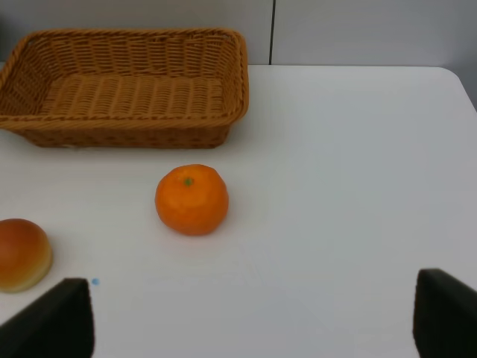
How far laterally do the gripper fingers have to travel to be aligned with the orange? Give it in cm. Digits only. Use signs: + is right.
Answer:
-4.0
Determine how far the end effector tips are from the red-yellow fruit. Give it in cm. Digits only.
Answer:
32.7
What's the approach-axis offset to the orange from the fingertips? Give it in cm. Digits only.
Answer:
29.1
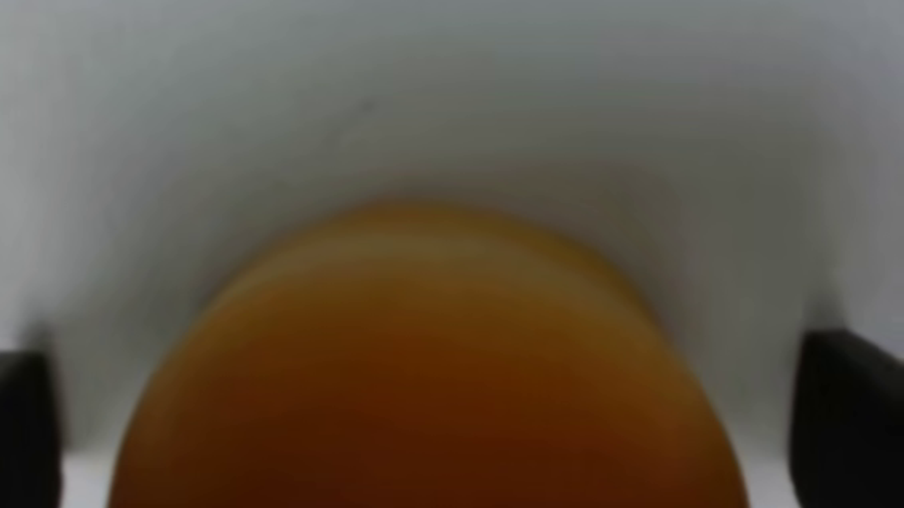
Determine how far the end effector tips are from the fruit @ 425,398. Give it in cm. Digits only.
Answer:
3.2
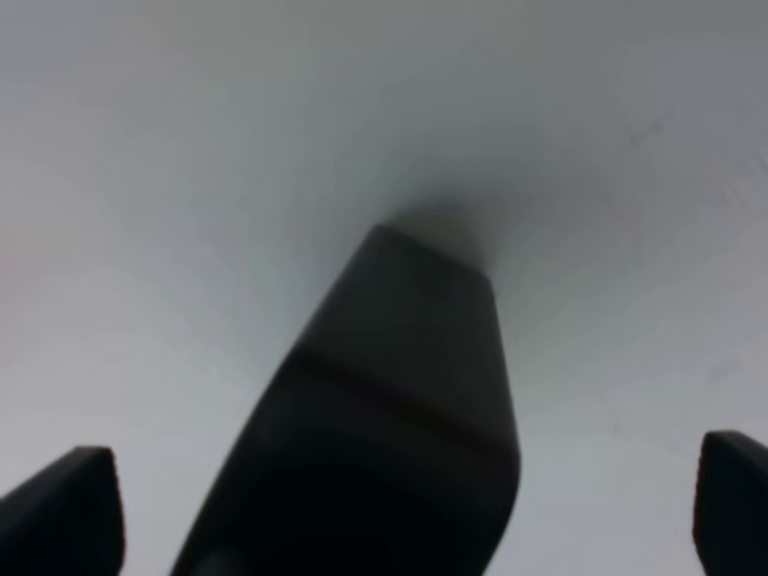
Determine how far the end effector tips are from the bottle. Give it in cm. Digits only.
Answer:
3.3
